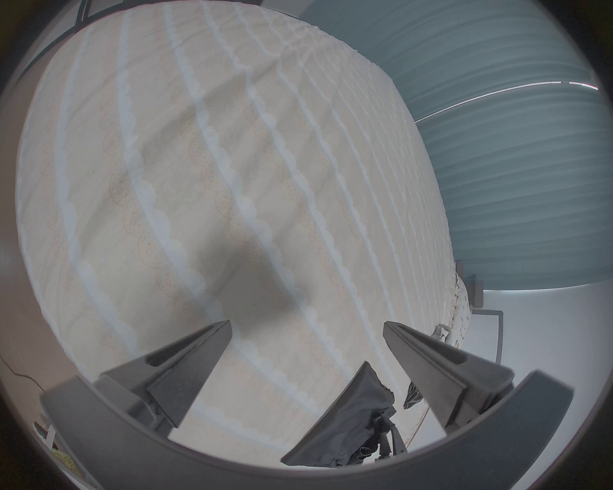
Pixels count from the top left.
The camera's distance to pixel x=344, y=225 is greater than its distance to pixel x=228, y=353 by 0.105 meters.
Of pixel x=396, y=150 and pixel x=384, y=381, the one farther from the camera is pixel x=396, y=150.
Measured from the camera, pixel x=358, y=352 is 0.239 meters away.
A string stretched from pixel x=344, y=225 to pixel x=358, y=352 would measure 0.209 meters.
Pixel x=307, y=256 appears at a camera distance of 0.190 meters.
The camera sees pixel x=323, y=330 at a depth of 0.197 meters.
